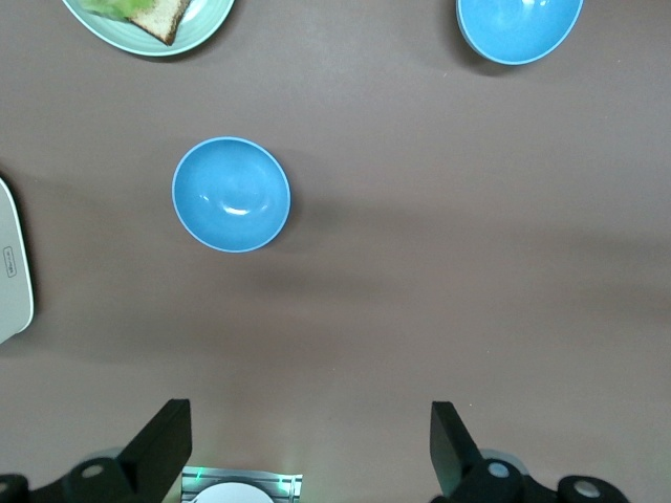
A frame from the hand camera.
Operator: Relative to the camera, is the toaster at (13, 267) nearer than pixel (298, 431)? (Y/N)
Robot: Y.
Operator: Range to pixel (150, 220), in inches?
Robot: Roughly 20.5 in.
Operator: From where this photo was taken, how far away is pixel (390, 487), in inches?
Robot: Roughly 27.2 in.
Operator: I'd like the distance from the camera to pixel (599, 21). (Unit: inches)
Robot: Roughly 18.6 in.
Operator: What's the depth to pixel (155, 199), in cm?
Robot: Roughly 51.2 cm.
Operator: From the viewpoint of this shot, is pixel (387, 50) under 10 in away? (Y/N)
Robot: N.
